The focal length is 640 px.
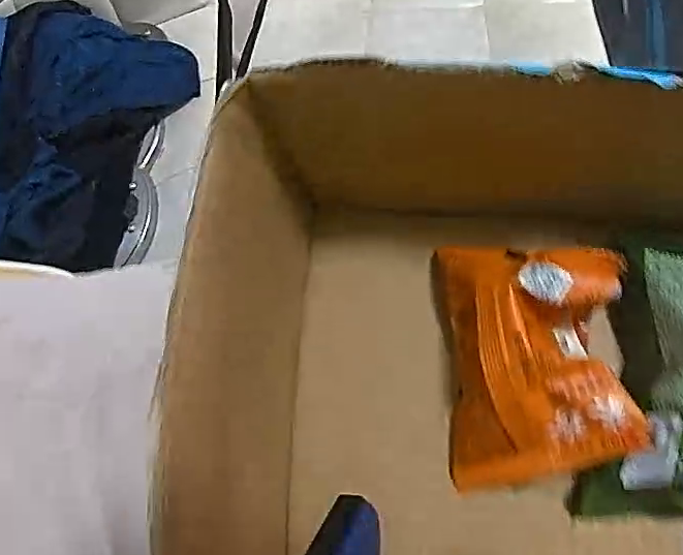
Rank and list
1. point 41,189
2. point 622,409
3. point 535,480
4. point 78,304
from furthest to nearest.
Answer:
point 41,189, point 78,304, point 535,480, point 622,409

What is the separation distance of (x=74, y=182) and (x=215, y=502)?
0.551 m

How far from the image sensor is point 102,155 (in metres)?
0.666

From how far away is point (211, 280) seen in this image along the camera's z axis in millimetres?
193

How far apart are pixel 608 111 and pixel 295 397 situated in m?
0.165

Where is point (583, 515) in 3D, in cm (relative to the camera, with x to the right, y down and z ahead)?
(9.3, 9.5, 22.8)

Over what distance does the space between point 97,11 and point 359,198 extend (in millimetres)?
643

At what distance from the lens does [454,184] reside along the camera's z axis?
0.800ft

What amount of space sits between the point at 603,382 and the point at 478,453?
0.056 metres

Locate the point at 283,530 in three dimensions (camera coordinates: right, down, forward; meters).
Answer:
(-0.027, 0.100, 0.244)

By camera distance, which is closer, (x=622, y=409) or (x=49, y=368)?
(x=622, y=409)

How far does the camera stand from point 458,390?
253 millimetres

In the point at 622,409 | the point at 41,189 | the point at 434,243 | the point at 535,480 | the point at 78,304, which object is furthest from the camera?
the point at 41,189

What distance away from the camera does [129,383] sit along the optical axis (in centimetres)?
28.9

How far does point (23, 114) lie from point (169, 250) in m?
0.246

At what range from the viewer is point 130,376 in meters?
0.290

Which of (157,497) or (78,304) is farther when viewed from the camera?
(78,304)

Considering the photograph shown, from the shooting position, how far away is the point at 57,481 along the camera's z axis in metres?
0.283

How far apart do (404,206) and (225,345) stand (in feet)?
0.345

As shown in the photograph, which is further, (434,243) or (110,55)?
(110,55)

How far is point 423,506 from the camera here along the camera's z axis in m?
0.244

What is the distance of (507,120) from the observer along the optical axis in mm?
196

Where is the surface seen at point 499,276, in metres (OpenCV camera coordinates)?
(0.057, -0.001, 0.226)
